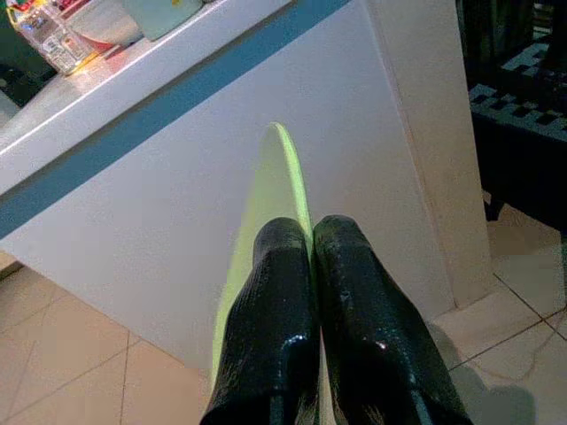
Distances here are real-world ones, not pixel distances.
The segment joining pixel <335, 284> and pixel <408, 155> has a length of 20.1 in.
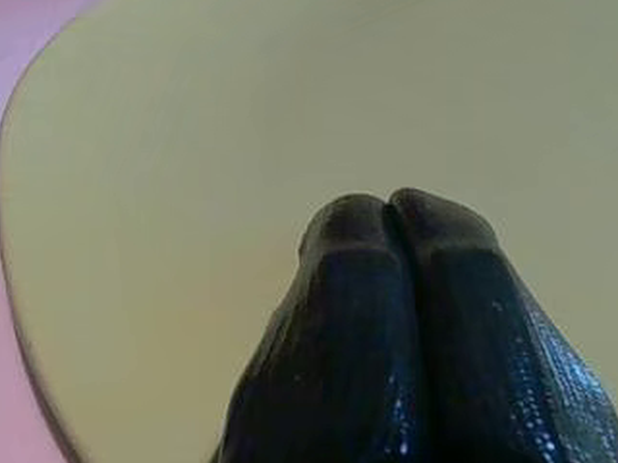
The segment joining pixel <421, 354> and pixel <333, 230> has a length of 0.9 in.
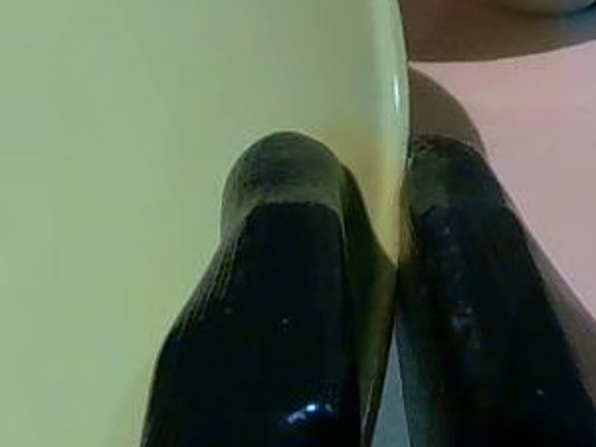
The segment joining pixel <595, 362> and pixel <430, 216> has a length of 0.8 in.
